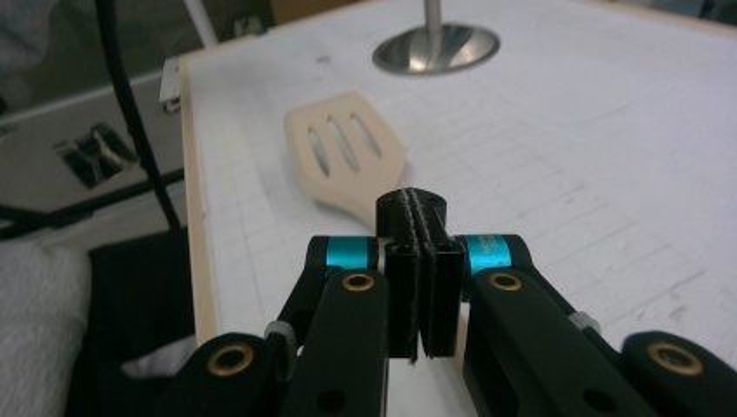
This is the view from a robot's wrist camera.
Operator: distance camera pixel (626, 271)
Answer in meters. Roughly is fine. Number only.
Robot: 0.19
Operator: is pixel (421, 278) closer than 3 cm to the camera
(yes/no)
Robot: no
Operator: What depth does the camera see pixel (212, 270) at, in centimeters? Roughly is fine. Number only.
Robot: 24
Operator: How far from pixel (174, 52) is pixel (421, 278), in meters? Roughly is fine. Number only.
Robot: 2.99
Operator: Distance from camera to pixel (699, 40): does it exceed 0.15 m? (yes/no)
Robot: yes
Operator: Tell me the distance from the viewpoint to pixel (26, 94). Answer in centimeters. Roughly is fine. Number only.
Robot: 235
